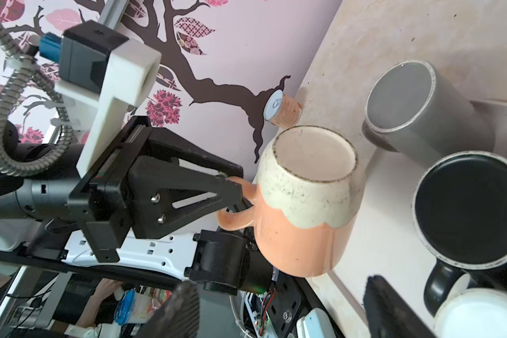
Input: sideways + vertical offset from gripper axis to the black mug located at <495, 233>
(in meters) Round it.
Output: Right: 0.14 m and down: 0.04 m.
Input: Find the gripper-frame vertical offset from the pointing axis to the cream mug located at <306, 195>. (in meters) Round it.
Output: Down: 0.03 m.
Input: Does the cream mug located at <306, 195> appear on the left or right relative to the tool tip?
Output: Right.
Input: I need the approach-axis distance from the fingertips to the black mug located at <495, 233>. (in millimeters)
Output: About 63 mm.
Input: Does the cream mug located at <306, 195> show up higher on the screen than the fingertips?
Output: Yes.
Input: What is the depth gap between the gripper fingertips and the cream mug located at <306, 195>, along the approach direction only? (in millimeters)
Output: About 86 mm.
